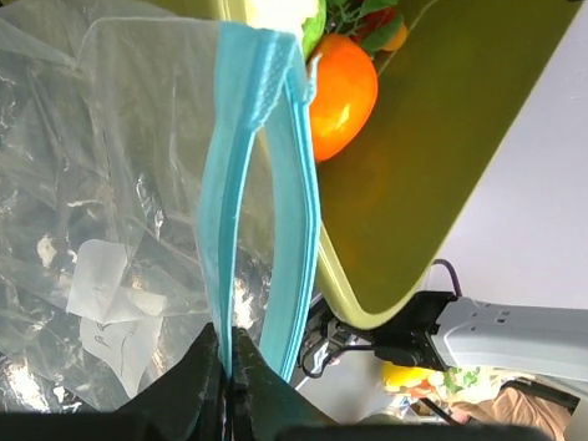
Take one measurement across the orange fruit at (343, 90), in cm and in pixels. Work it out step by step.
Real size ≈ 6.8 cm
Edge pixels: (339, 151), (347, 38)
Apparent size = √((347 - 339)² + (151 - 38)²) = 113 px
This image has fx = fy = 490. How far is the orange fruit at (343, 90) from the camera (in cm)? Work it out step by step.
Depth = focal length × real size / apparent size = 490 × 6.8 / 113 = 29.5 cm
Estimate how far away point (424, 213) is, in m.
0.305
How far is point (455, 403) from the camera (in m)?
0.882
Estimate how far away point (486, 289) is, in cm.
85.8
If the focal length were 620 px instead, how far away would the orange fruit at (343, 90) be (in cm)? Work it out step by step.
Depth = focal length × real size / apparent size = 620 × 6.8 / 113 = 37.3 cm
